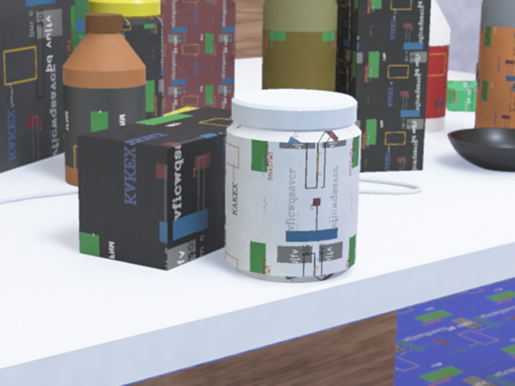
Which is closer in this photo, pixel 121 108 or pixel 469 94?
pixel 121 108

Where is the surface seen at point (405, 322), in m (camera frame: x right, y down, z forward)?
(0.427, 0.375, 3.325)

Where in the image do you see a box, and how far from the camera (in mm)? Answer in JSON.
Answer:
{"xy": [154, 189], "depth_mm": 702}

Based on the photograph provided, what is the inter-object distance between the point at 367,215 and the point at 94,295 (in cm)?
26.4

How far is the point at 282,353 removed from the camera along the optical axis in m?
2.550

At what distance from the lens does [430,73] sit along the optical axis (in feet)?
3.898

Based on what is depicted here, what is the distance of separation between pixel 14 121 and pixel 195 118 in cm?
25.4

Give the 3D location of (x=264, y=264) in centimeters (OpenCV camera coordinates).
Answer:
(0.4, 4.3, 68.5)

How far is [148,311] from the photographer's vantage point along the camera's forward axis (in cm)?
63.6

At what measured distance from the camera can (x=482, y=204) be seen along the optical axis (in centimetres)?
89.5

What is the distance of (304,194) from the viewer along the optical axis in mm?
672

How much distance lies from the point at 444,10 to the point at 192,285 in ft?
11.299

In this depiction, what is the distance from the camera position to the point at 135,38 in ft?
3.250

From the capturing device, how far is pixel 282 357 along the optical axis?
2.554m

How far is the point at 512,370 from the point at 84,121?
7.462 ft

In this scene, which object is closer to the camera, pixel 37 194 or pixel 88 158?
pixel 88 158

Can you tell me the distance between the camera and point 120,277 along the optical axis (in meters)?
0.695

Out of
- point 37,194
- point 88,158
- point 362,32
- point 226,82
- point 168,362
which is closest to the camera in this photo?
point 168,362
